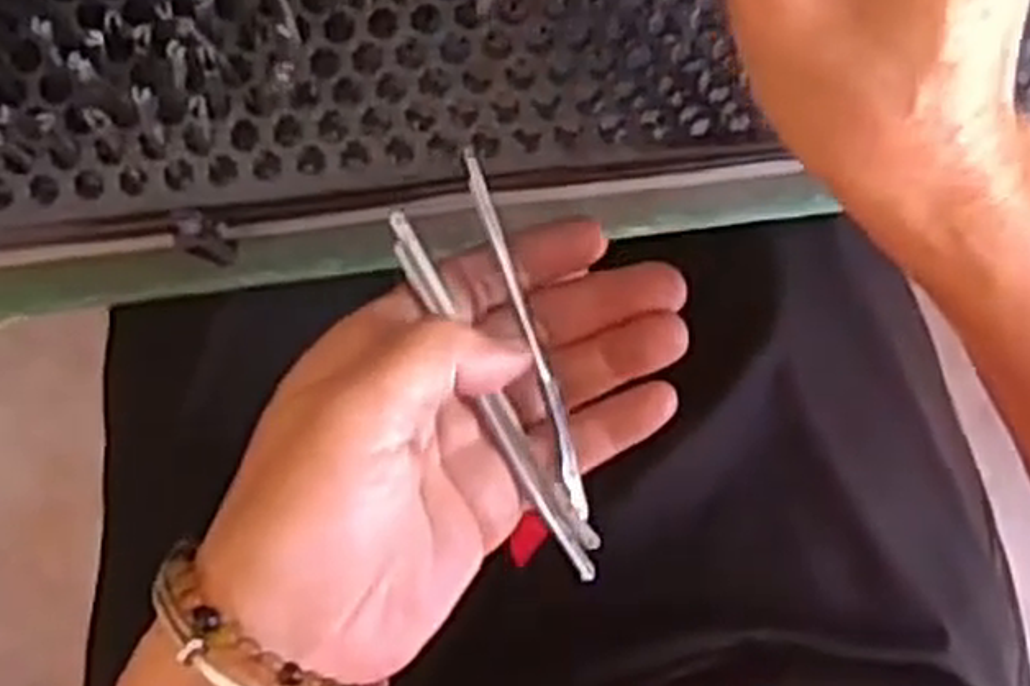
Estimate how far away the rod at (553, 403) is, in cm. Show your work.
Edge pixels: (478, 159), (566, 559)
True span: about 11.1 cm
Apparent span = sqrt((566 - 478)^2 + (559 - 159)^2) = 410 px
Focal length: about 1250 px
Depth = focal length * true span / apparent span = 1250 * 11.1 / 410 = 33.8 cm
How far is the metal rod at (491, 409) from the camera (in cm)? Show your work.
Edge pixels: (401, 212), (593, 578)
True span: about 11.1 cm
Apparent span = sqrt((593 - 401)^2 + (578 - 212)^2) = 413 px
Depth = focal length * true span / apparent span = 1250 * 11.1 / 413 = 33.6 cm
